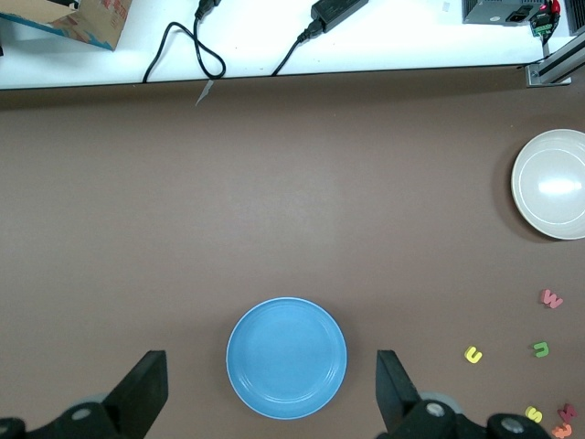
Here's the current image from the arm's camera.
For this image, determine the depth of point column 238, row 123. Round it. Reply in plain English.

0.62 metres from the camera.

Estimate how far from the lens point column 303, row 65 is. Round it. Reply in plain English.

Depth: 0.63 metres.

Find the depth of point column 333, row 424. Round it. Reply in plain English.

Depth: 0.60 metres.

Where along the depth axis is point column 71, row 124, counting from the camera? Round it. Reply in plain English.

About 0.61 metres from the camera.

Give me the depth of point column 469, row 398. Round it. Reply in plain English.

About 0.61 metres from the camera.

what is distance of point column 279, row 353 to the camera
Round it. Reply in plain English.

0.60 metres.

